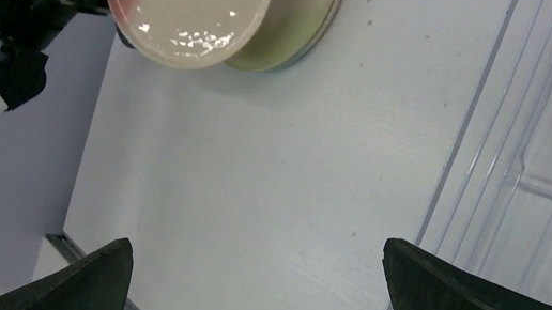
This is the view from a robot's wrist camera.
[INFO] hand lateral shift for the dish rack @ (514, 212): 214 mm right
[INFO] the cream plate @ (195, 3) horizontal offset from tool tip: 68 mm left
[INFO] fingers to the dish rack forward along the approach axis: 131 mm
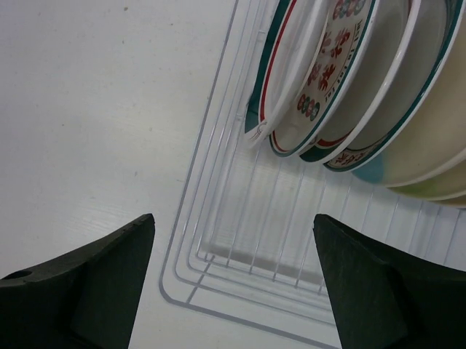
[INFO] hand lateral shift for the dish rack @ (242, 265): 10 mm right
[INFO] fingers to the dish rack forward along the approach axis: 85 mm
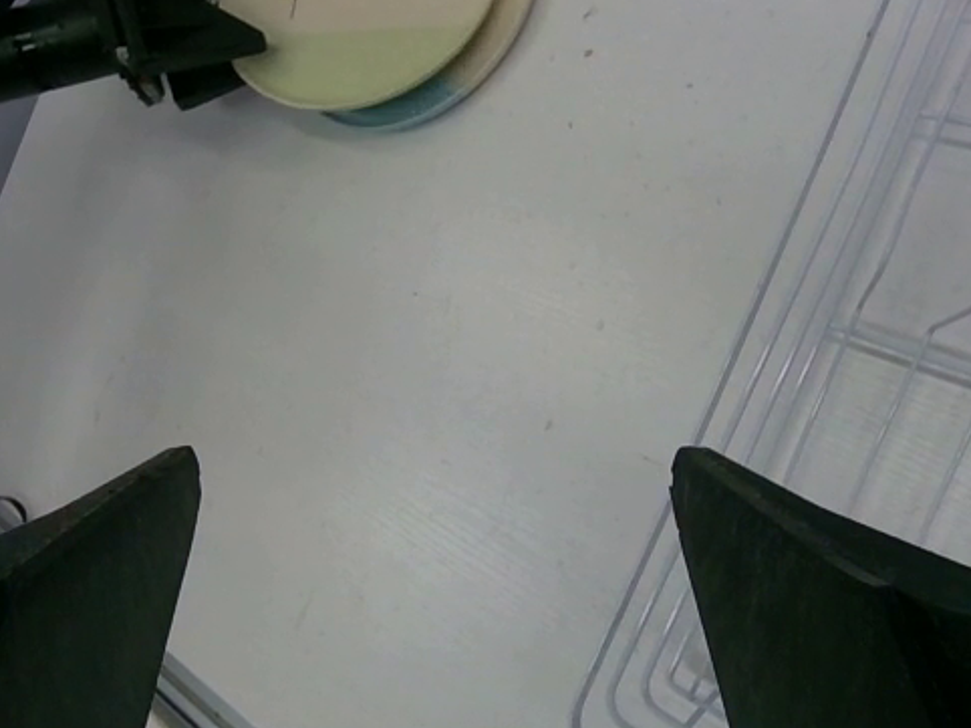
[INFO] hand lateral shift for the dish rack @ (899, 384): 223 mm right
[INFO] fingers to the dish rack forward along the approach axis: 153 mm
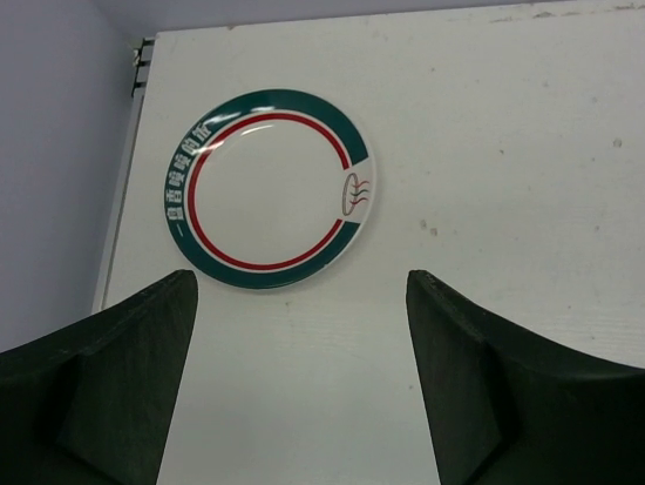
[INFO] hand lateral shift for the plate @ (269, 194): 39 mm left
[INFO] fingers to the plate forward along the approach axis: 212 mm
